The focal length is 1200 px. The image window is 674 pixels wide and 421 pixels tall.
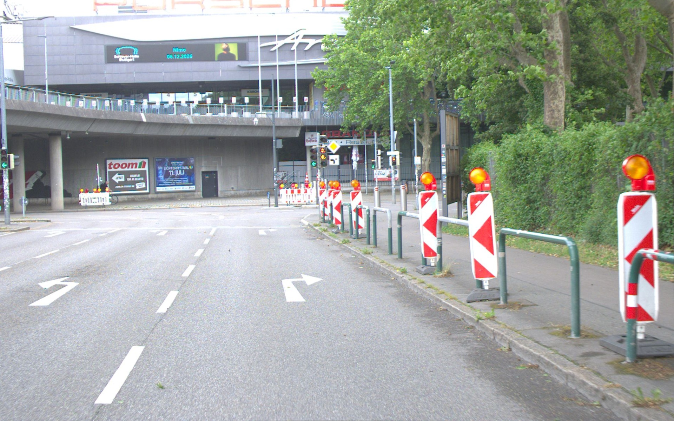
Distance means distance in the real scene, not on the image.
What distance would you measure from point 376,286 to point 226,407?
9.97 metres

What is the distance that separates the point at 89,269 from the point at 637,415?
16151mm

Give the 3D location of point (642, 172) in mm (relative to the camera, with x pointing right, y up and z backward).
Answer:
(5368, 581, -20943)

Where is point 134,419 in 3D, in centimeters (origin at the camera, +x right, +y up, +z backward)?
(-132, -140, -794)

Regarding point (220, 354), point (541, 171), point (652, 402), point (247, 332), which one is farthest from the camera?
point (541, 171)

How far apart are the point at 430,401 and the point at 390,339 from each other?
3302mm

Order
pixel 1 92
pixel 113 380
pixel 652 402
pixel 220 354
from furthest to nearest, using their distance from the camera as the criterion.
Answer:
pixel 1 92 > pixel 220 354 > pixel 113 380 > pixel 652 402

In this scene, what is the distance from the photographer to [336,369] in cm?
992

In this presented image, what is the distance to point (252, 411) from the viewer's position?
8.15 m

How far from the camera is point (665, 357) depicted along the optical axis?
29.9ft

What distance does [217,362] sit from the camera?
10.6m

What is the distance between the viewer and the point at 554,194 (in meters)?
26.6

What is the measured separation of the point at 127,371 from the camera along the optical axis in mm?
9946

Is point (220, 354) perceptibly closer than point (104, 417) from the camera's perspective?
No

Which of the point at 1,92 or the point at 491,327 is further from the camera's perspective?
the point at 1,92

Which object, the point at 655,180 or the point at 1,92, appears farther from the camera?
the point at 1,92

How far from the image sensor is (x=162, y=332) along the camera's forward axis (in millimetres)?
12575

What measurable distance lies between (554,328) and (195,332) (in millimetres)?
3744

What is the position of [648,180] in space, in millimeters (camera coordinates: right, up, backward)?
(5186, 432, -19912)

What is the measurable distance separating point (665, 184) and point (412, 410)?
12635mm

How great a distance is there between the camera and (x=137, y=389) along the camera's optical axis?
9.20 meters

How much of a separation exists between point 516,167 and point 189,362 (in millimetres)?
18306

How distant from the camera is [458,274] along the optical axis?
17957mm
